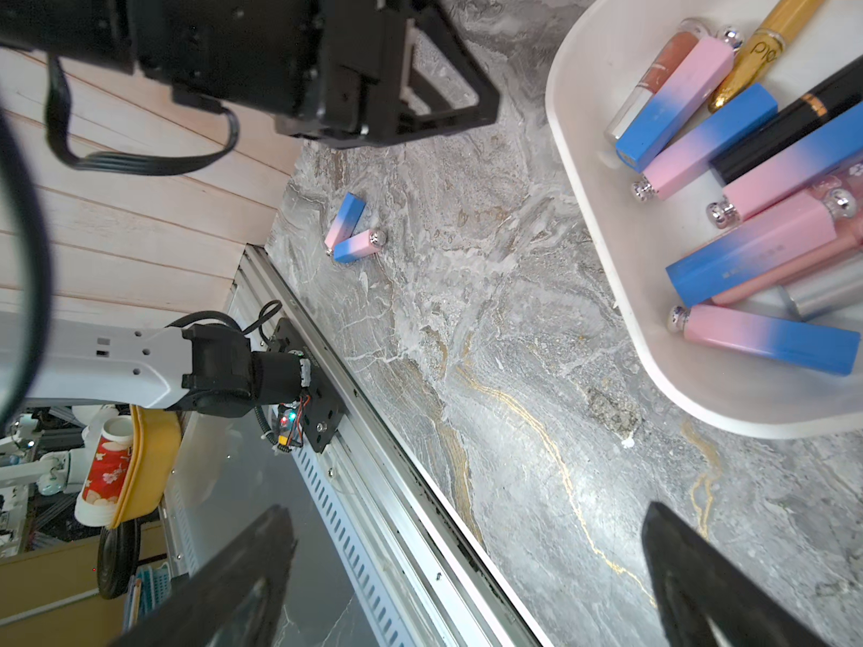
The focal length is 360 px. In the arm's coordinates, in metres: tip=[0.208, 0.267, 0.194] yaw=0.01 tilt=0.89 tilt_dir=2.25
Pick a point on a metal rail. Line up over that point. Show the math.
Metal rail: pixel (364, 447)
Where the gripper would land: (643, 448)
Offset right in the picture ~ -0.288 m
Offset up in the picture ~ -0.024 m
Picture right, in the arm's axes = (cos(yaw), sin(yaw)) = (cos(0.01), sin(0.01)) = (1.000, 0.010)
Picture up, in the arm's axes = (-sin(yaw), cos(yaw)) = (-0.010, 1.000)
Move = offset right * picture right + offset up * picture up = -0.288 * (1.000, 0.010) + (-0.024) * (-0.010, 1.000) = (-0.288, -0.027) m
Target = tip + move = (0.208, 0.267) + (-0.288, -0.027) = (-0.080, 0.240) m
Length of the move = sqrt((-0.288)**2 + (-0.027)**2) = 0.289 m
Lined up before the move (within 0.02 m)? 0.289 >= 0.02, so no
